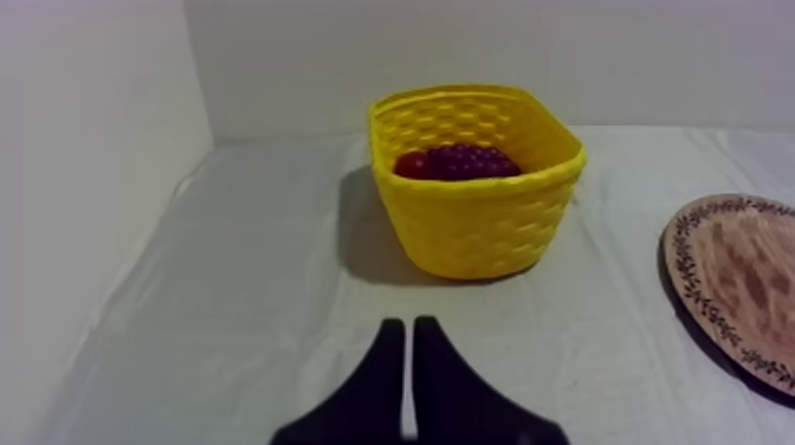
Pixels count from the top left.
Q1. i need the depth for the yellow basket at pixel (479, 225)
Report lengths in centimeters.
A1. around 37.6 cm

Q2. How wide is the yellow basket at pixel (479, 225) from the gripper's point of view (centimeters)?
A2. around 17.0 cm

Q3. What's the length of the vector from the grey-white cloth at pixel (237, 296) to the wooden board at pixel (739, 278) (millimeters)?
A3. around 517 mm

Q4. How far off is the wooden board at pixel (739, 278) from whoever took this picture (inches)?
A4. around 14.5 in

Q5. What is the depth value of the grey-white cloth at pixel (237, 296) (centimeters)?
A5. around 43.9 cm

